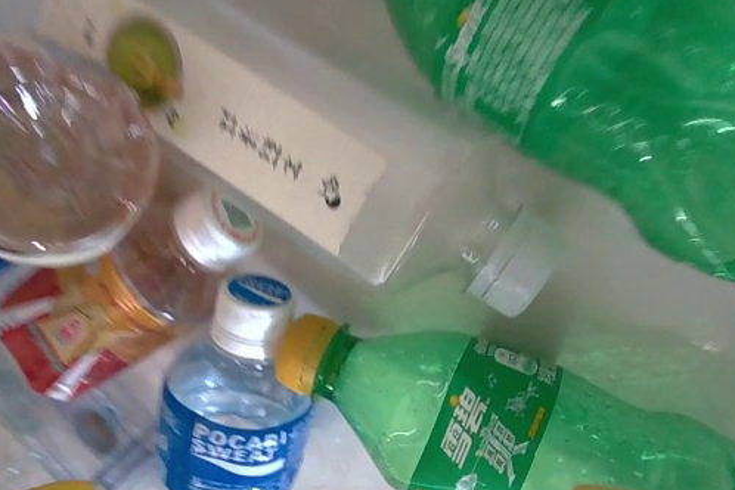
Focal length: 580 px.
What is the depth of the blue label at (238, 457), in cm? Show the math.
Actual size ≈ 5.6 cm
Edge pixels: (159, 446), (298, 466)
Size in the image = √((298 - 159)² + (466 - 446)²) = 140 px
Depth = focal length · actual size / size in the image = 580 · 5.6 / 140 = 23.2 cm
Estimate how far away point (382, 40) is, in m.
0.20
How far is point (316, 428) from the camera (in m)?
0.28
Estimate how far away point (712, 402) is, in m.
0.20
